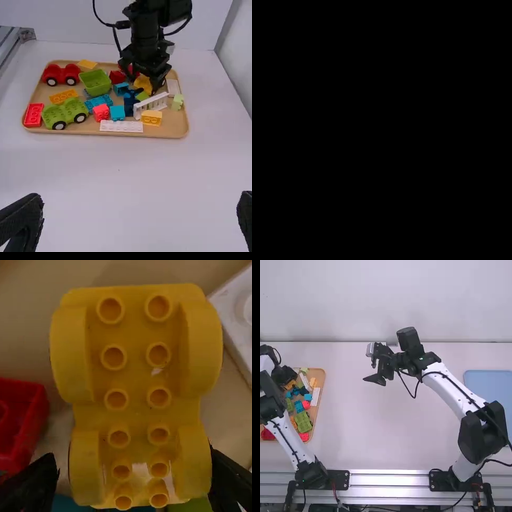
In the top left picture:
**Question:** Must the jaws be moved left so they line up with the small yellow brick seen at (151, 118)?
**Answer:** no

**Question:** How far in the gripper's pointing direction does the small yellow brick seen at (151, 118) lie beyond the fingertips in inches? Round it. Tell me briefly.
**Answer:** 14 inches from the fingertips.

